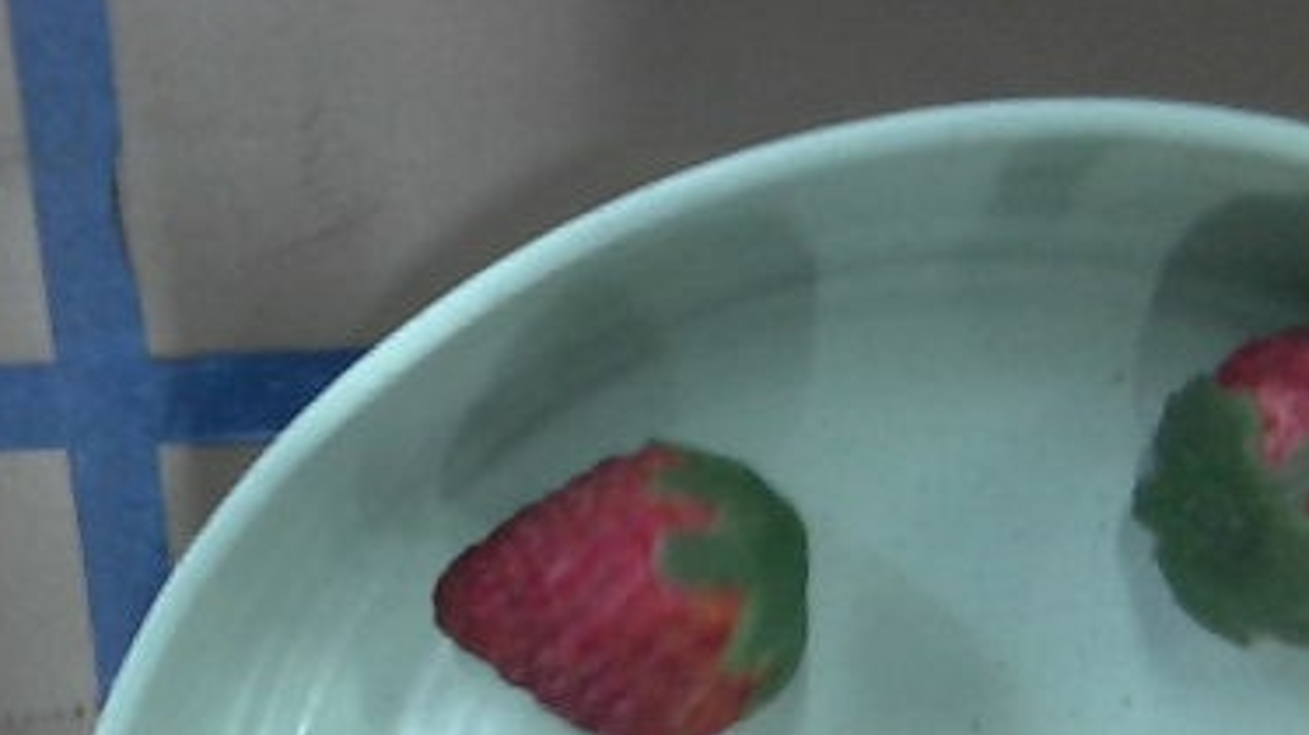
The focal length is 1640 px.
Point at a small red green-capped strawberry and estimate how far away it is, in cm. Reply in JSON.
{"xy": [642, 596], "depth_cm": 16.4}
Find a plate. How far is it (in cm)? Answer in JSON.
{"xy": [939, 316], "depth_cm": 16.9}
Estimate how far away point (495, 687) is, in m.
0.184
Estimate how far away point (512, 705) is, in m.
0.184
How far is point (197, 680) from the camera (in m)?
0.166
